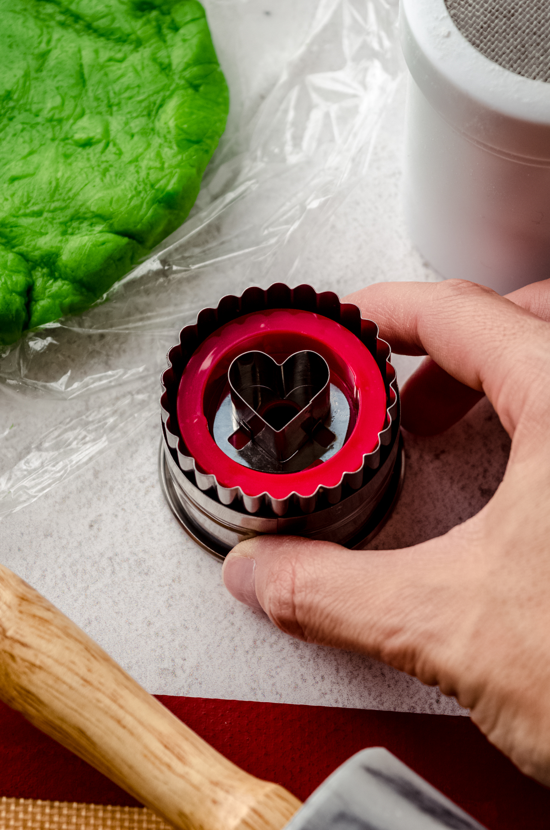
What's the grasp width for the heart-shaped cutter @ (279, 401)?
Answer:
Somewhere near 2.4 centimeters.
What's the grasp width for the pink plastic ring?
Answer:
Somewhere near 4.8 centimeters.
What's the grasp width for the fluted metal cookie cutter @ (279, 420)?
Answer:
Somewhere near 5.5 centimeters.
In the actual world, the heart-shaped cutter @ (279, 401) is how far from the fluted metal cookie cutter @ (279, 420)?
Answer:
My estimate is 0.5 centimeters.
